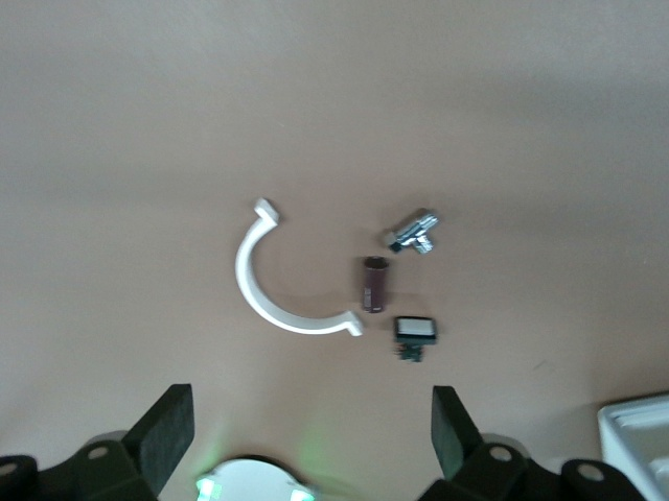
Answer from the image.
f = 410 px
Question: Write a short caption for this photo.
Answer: Small parts on a plain surface before a gripper

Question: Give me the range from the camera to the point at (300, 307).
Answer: 20.1 in

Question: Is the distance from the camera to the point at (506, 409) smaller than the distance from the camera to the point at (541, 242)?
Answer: no

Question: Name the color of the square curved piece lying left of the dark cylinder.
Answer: It's C-shaped, not square, and white.

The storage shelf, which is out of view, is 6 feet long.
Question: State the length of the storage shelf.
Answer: 6 feet

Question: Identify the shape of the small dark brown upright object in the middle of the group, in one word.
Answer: Cylinder

